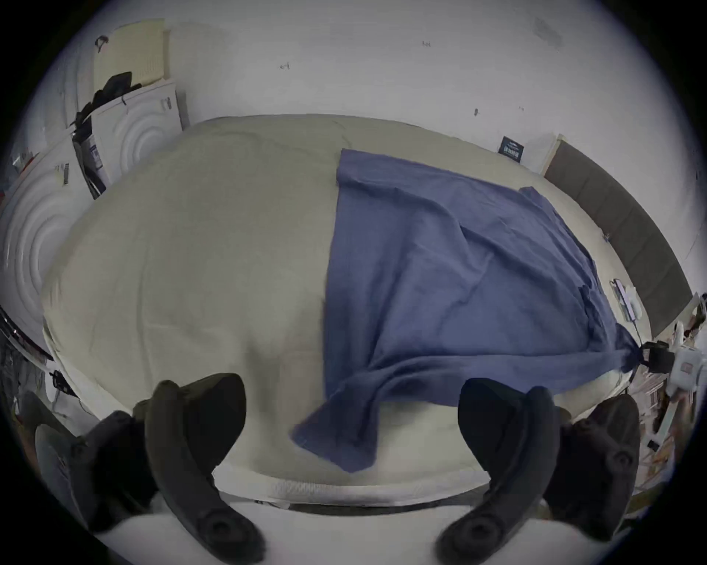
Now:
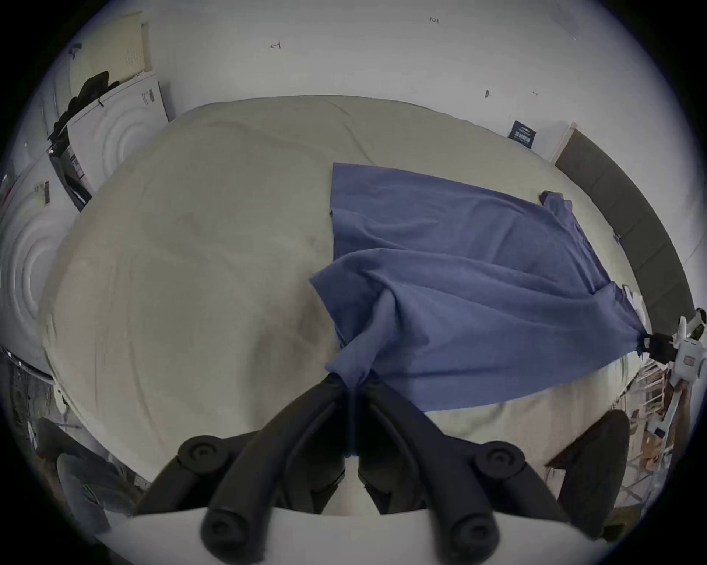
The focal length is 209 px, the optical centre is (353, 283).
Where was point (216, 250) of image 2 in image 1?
[230, 217]
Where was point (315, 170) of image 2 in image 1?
[315, 167]
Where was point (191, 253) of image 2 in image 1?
[207, 220]
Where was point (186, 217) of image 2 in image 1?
[203, 197]
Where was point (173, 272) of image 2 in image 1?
[188, 233]
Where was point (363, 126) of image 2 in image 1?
[359, 138]
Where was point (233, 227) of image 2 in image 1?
[245, 203]
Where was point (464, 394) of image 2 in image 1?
[447, 332]
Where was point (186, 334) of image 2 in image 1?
[194, 276]
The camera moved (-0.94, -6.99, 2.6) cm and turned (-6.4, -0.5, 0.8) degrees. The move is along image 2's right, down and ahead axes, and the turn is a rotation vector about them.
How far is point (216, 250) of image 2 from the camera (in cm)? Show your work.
Same point in image 1: (230, 217)
Lens distortion: too large to triangulate
Estimated depth ~ 18.9 cm
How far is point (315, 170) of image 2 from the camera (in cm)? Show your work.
Same point in image 1: (315, 167)
Lens distortion: too large to triangulate
Estimated depth ~ 26.9 cm
